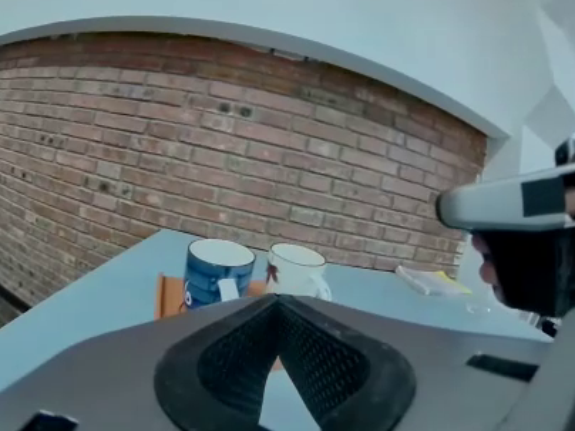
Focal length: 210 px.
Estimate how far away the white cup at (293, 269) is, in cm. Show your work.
Actual size ~ 7.2 cm
Opposite edges: (267, 266), (324, 274)
Size in the image = sqrt((324 - 267)**2 + (274 - 266)**2) = 58 px
Distance from the camera = focal length * actual size / size in the image = 210 * 7.2 / 58 = 26.1 cm
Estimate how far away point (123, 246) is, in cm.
67.8
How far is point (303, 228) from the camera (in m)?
0.705
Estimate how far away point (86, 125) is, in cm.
63.8
